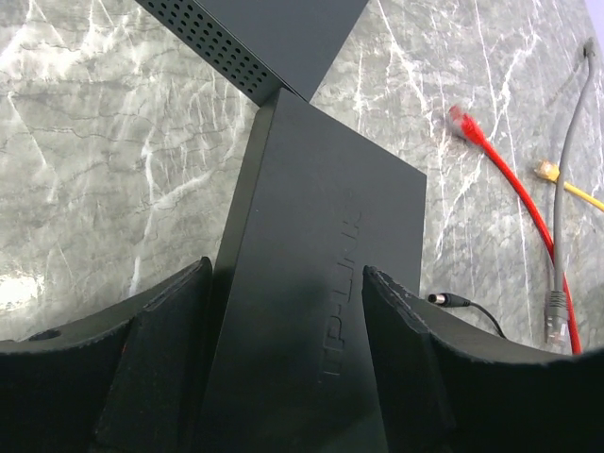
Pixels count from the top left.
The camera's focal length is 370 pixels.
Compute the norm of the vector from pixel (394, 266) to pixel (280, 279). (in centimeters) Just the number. 6.3
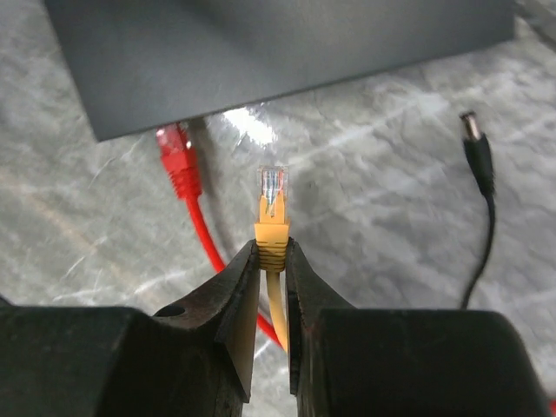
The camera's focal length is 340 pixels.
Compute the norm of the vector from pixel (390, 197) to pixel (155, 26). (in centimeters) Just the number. 11.5
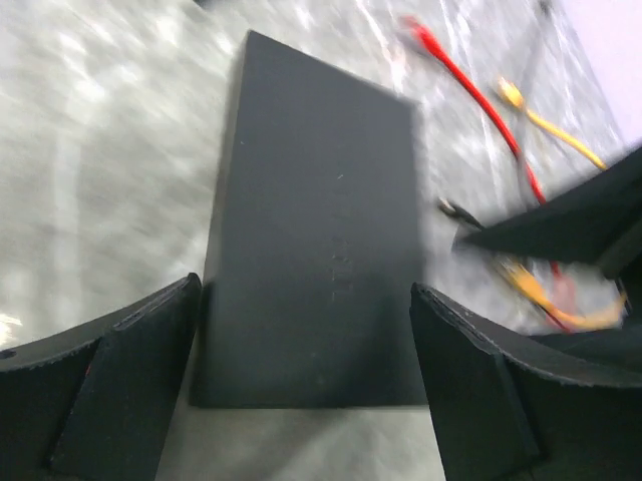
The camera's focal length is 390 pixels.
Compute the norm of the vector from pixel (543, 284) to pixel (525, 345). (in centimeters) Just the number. 26.6
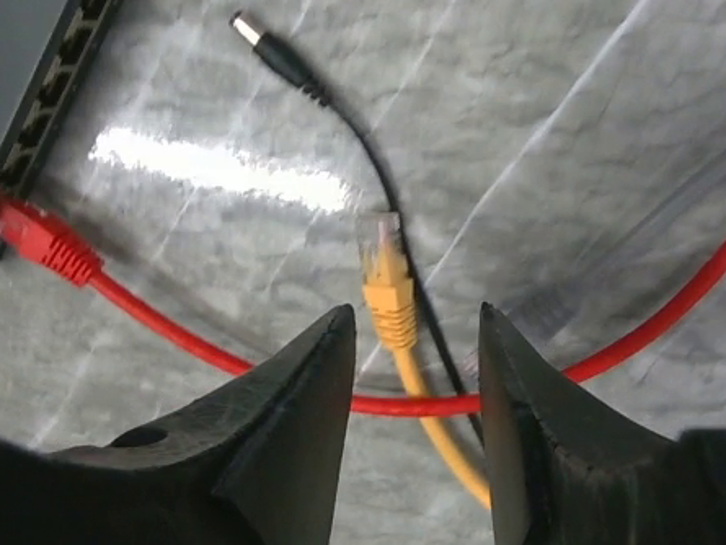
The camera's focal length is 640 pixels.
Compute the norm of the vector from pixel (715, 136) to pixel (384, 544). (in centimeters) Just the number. 18.2
